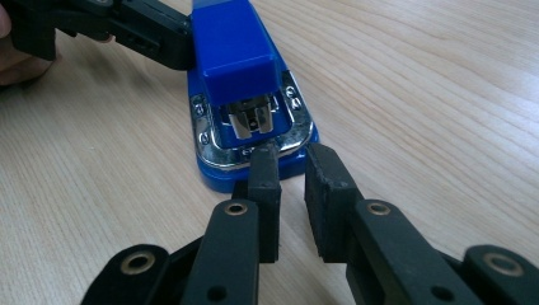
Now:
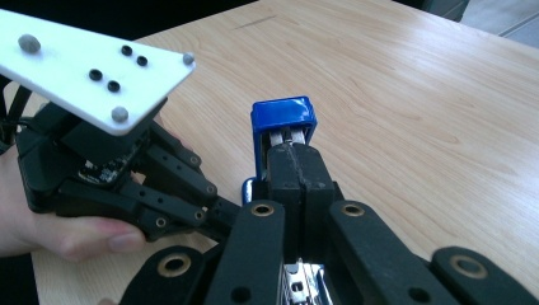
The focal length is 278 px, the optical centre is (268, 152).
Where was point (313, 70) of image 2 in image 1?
out of view
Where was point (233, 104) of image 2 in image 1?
out of view
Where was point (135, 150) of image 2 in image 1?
out of view
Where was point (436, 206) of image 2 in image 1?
[421, 16]
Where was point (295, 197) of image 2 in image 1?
on the gripper
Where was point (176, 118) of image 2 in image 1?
out of view
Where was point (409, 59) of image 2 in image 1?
out of view
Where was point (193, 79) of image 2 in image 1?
out of view
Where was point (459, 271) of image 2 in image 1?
on the gripper
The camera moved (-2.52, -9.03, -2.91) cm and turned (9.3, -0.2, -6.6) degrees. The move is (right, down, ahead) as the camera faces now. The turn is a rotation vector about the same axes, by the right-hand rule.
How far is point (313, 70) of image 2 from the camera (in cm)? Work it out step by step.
Same point in image 1: out of view, so can't triangulate
Depth by eye ≈ 35.4 cm
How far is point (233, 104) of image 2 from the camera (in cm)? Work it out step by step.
Same point in image 1: out of view, so can't triangulate
Depth by eye ≈ 31.2 cm
